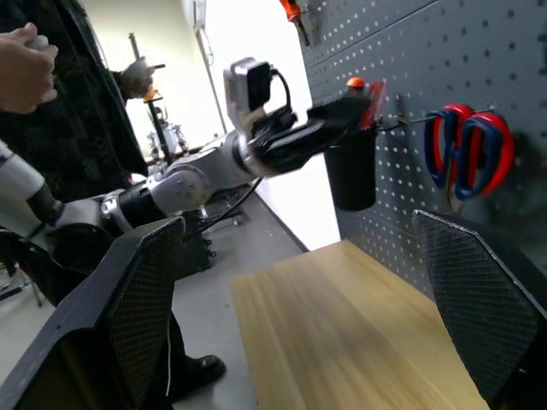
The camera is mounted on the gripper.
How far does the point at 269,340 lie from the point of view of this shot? ~49.8 cm
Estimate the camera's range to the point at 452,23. ~32.3 cm
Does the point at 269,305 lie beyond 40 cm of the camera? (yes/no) yes
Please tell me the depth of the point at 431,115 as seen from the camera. ~32.2 cm
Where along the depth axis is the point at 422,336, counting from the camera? ~42.7 cm
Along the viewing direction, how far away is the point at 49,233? ~37.6 cm
